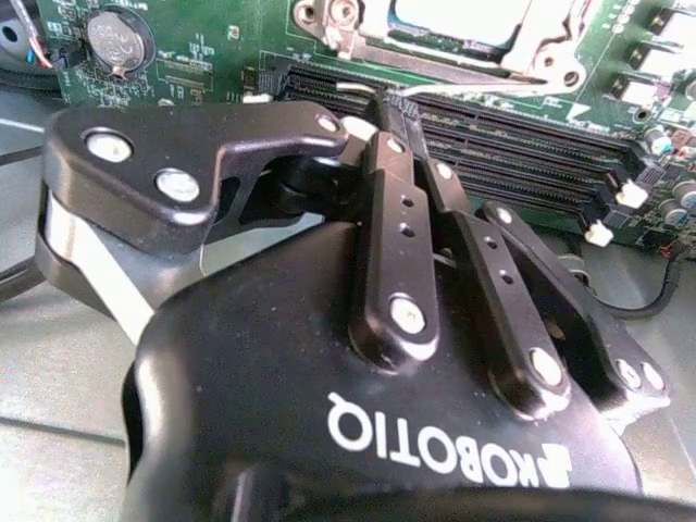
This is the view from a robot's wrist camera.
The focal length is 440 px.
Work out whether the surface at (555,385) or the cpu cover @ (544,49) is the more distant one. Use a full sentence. Of the surface at (555,385) and the cpu cover @ (544,49), the one farther from the camera is the cpu cover @ (544,49).
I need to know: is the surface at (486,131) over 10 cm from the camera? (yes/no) Yes
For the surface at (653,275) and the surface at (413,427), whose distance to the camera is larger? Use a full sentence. For the surface at (653,275) versus the surface at (413,427), the deeper object is the surface at (653,275).
